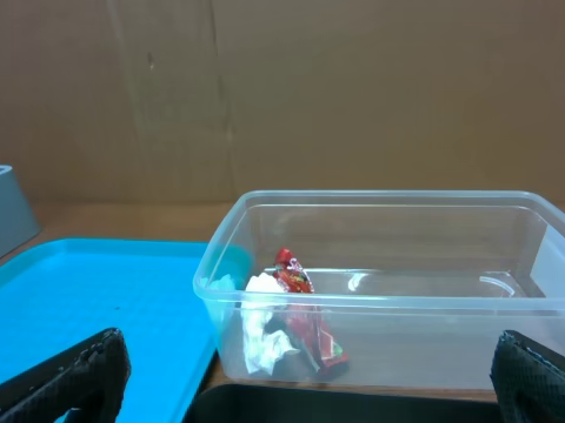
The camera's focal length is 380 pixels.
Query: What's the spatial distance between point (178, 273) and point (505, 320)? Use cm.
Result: approximately 35.0 cm
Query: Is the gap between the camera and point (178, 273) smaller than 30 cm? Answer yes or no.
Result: no
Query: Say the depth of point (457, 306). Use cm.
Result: approximately 23.9 cm
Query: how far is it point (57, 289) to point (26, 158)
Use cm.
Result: approximately 33.3 cm
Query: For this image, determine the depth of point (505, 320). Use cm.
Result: approximately 24.3 cm
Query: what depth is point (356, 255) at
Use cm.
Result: approximately 43.3 cm
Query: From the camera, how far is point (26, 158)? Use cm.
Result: approximately 66.8 cm
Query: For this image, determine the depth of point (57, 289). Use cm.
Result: approximately 44.9 cm
